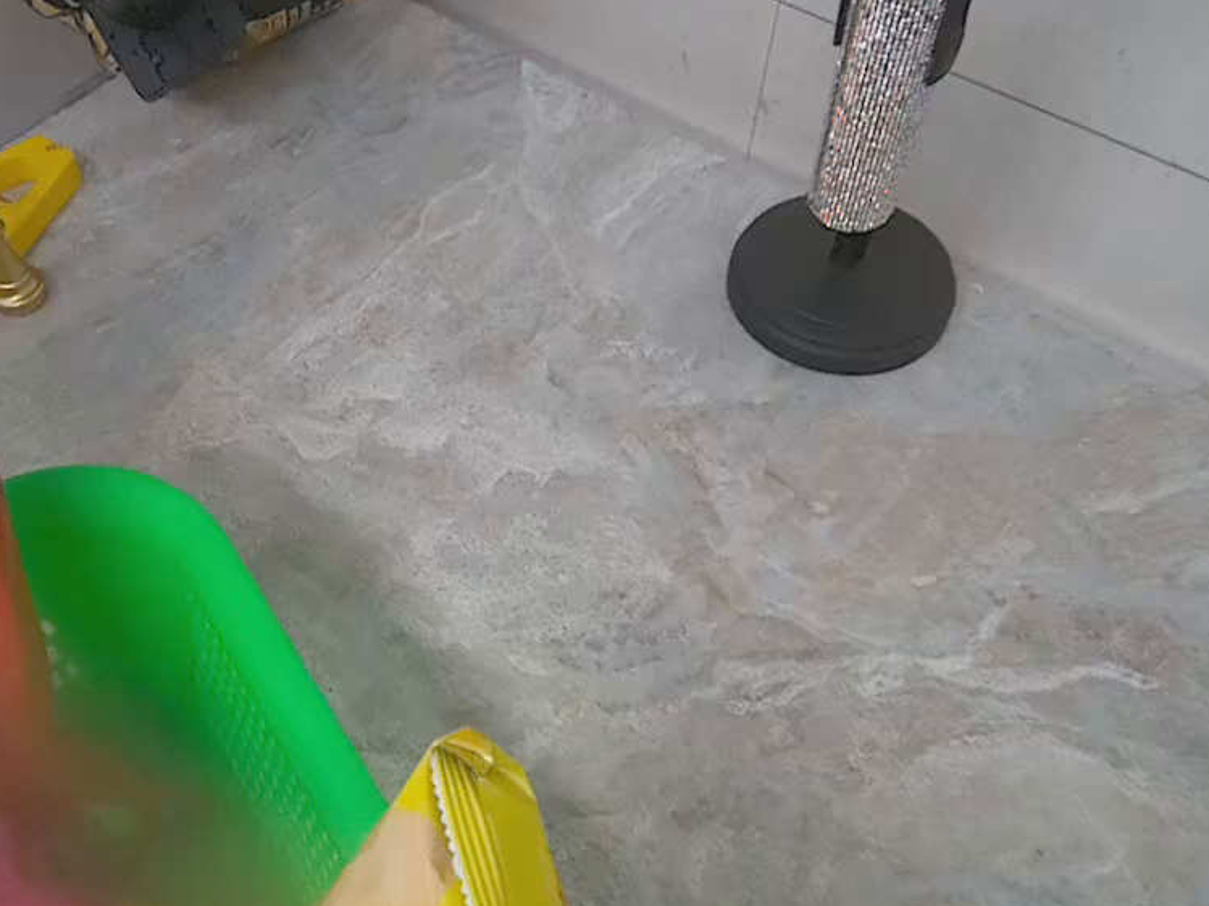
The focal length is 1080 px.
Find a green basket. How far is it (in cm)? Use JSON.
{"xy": [165, 630], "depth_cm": 40.7}
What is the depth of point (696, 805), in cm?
42.2
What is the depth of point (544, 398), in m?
0.541
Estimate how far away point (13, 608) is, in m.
0.333
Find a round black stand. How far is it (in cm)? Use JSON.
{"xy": [843, 301], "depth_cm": 54.0}
